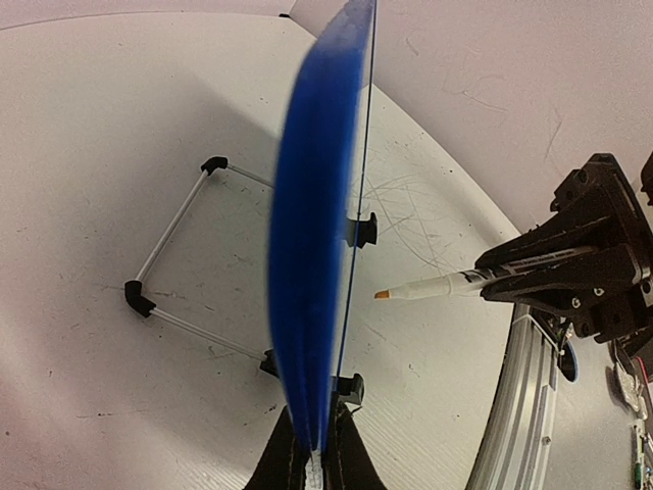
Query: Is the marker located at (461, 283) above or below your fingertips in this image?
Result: Above.
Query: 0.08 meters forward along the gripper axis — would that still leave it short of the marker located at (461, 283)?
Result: Nope.
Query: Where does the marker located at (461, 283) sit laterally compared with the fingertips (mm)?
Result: 66 millimeters right.
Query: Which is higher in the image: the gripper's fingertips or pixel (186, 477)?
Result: The gripper's fingertips.
